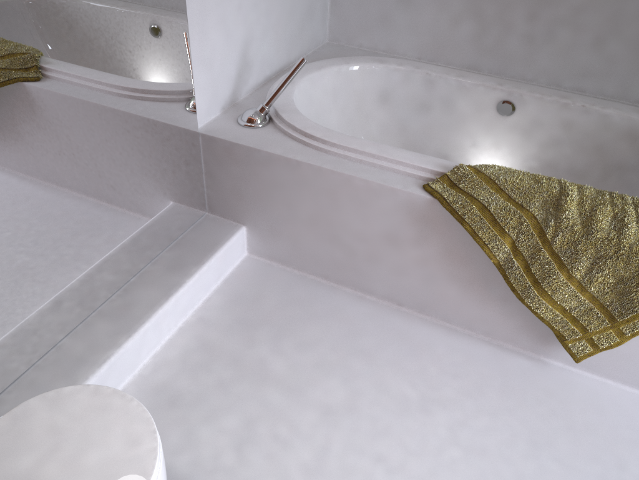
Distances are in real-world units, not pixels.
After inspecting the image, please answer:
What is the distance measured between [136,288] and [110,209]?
0.92 feet

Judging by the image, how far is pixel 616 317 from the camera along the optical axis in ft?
4.87

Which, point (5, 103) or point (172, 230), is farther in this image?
point (172, 230)

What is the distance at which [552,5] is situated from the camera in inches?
83.0

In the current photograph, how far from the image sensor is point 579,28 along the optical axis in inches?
83.2

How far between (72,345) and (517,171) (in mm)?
1341

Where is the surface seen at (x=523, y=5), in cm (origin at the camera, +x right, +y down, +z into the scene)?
(79, -91, 215)

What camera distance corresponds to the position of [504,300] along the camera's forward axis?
1.66m

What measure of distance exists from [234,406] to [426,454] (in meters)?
0.53

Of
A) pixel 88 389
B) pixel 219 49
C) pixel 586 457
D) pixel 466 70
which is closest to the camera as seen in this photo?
pixel 88 389

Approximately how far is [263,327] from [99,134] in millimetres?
754

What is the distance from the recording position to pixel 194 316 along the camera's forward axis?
1.79 m

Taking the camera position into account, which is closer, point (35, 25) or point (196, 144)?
point (35, 25)

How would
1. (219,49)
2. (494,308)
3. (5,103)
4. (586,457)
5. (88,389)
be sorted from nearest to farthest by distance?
(88,389) → (5,103) → (586,457) → (494,308) → (219,49)

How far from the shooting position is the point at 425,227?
164 cm

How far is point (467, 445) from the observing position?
1463 millimetres

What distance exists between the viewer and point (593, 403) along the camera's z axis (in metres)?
1.59

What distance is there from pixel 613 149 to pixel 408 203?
1007 millimetres

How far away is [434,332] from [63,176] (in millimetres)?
1174

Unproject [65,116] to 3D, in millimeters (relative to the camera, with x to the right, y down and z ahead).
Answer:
(-595, -289, 1298)

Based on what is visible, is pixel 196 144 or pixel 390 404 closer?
pixel 390 404

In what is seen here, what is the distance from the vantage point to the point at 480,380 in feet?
5.36

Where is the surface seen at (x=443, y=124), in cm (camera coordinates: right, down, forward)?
(52, -49, 234)
